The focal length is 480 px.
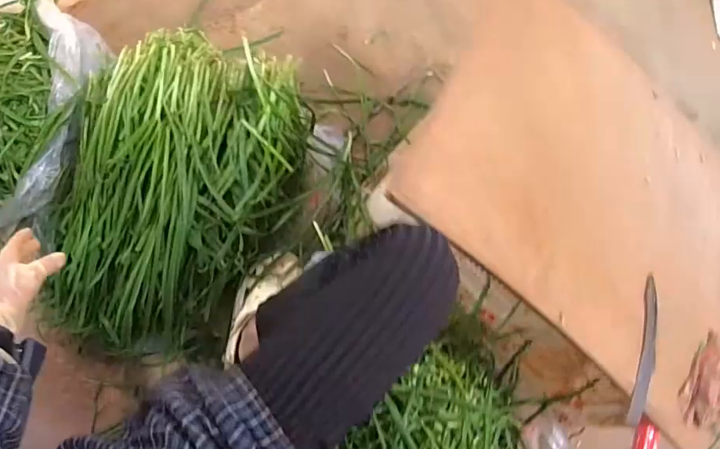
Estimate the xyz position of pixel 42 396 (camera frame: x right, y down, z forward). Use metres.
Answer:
(-0.606, 0.339, 0.744)

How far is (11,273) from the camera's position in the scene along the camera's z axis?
415 mm

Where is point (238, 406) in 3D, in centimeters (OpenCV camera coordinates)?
(-10.3, 16.1, 39.3)

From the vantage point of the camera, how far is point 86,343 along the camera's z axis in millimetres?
752

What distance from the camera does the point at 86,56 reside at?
795 millimetres

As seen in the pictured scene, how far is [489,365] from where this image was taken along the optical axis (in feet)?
2.389

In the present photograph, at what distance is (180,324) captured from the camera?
752 mm

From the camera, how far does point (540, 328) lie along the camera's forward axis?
0.727m

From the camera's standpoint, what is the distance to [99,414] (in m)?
0.732

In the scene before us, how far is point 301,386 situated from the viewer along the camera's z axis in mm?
537

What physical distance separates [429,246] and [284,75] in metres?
0.392

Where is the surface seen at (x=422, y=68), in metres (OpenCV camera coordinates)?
(0.172, -0.379, 1.139)

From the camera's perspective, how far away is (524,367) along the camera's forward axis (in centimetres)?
76.9
